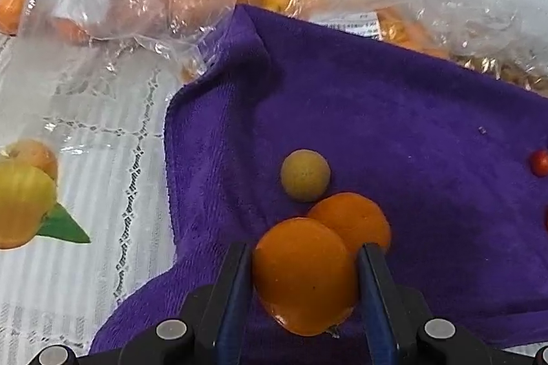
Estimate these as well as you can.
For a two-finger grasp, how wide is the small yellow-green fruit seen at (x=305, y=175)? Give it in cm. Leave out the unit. 2.6
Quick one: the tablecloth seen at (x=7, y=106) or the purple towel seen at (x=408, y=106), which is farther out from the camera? purple towel
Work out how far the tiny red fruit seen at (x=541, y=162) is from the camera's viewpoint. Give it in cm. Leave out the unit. 29.5
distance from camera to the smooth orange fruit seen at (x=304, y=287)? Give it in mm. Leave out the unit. 104
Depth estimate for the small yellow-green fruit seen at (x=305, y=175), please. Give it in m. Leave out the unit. 0.203
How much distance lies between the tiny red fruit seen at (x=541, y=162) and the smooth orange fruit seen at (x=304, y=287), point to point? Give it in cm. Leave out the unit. 27.9
